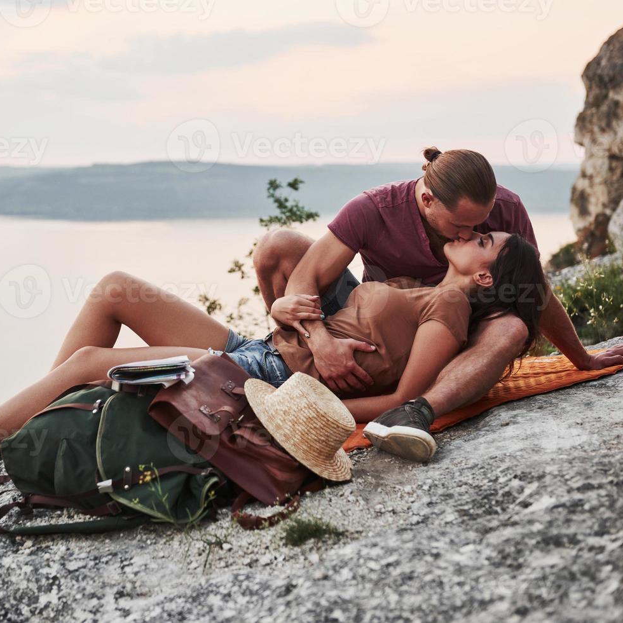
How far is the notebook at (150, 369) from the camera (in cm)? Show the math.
Opposite edges: (110, 380), (193, 369)
Actual span ≈ 34.8 cm
Span in pixels = √((193 - 110)² + (380 - 369)²) = 84 px
Focal length ≈ 740 px
Distance from the camera = focal length · actual span / span in pixels = 740 · 34.8 / 84 = 306.6 cm
